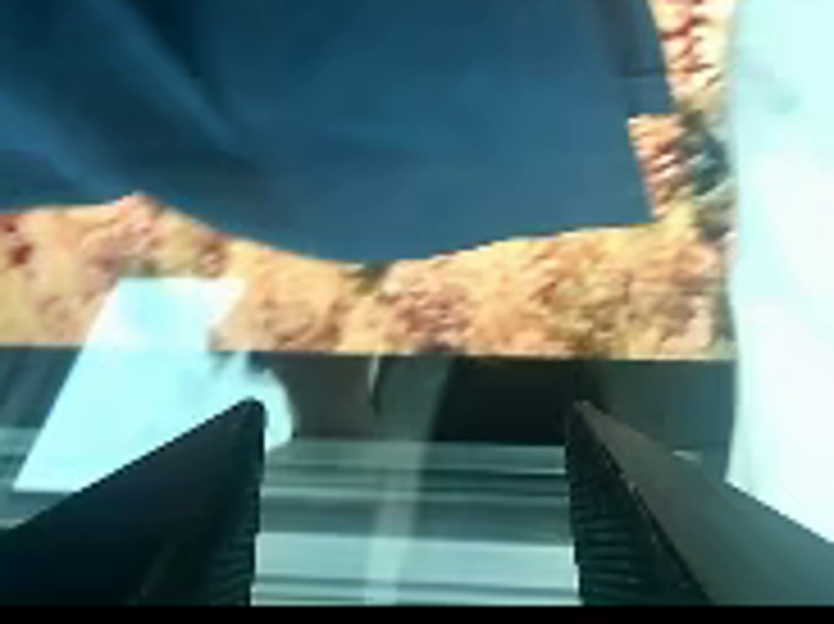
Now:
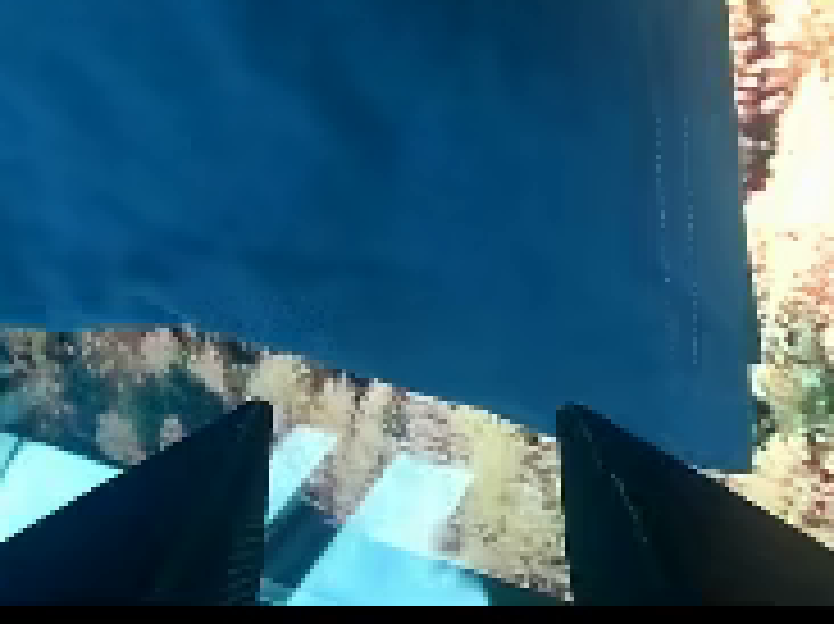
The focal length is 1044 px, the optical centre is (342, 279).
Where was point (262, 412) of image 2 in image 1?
on the gripper
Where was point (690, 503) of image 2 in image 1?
on the gripper
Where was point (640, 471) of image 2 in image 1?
on the gripper
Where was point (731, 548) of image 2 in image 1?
on the gripper
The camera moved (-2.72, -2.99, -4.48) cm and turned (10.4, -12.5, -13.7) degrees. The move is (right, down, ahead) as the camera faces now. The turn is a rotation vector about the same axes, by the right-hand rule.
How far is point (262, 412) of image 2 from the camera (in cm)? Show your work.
Match in image 1: it moves with the camera, so can't triangulate
Depth by eye ~ 16.1 cm
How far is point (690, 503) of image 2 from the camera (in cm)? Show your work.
Match in image 1: it moves with the camera, so can't triangulate
Depth by eye ~ 12.3 cm
